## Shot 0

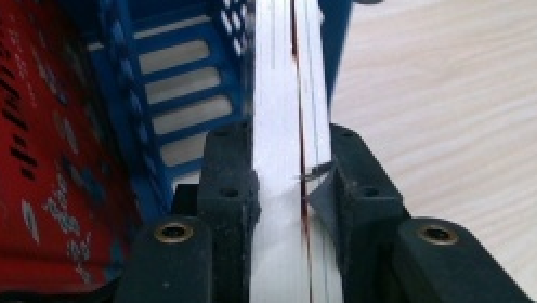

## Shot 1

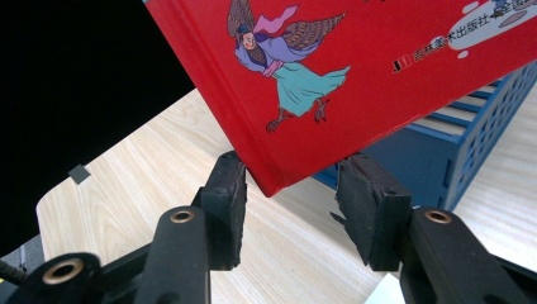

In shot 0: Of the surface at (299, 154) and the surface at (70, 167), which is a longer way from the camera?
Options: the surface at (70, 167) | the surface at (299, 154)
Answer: the surface at (70, 167)
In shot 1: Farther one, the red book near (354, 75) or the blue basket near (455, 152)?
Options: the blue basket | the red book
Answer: the blue basket
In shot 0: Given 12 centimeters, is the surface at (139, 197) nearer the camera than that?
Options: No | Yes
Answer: No
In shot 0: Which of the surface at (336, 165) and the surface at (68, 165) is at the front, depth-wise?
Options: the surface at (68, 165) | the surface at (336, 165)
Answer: the surface at (336, 165)
